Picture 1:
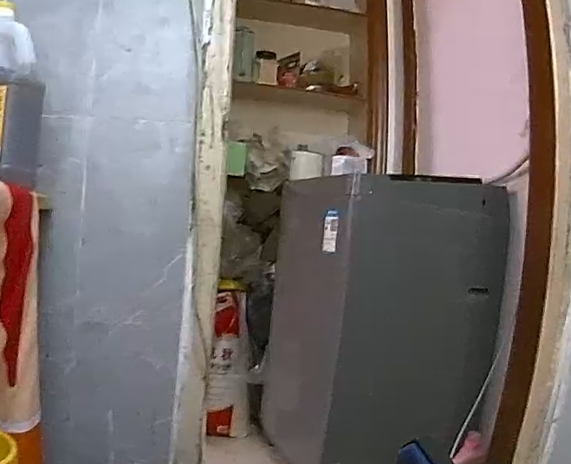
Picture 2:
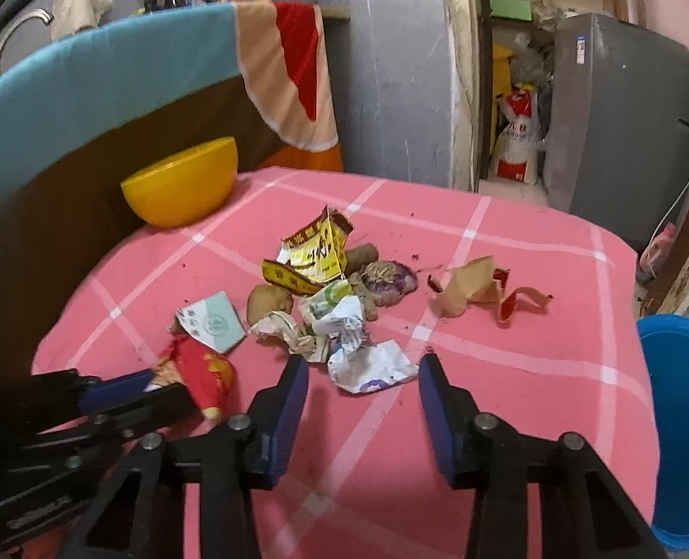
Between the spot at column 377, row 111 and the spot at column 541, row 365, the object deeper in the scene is the spot at column 377, row 111.
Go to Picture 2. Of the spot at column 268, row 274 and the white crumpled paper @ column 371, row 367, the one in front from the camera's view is the white crumpled paper @ column 371, row 367.
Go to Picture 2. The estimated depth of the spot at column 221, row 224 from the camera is 266 mm.
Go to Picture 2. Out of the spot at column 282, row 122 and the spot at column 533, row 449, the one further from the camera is the spot at column 282, row 122.
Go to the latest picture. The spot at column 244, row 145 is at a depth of 405 mm.
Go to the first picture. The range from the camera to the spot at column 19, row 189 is 513 mm.
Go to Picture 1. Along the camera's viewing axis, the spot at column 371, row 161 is 2113 mm out.
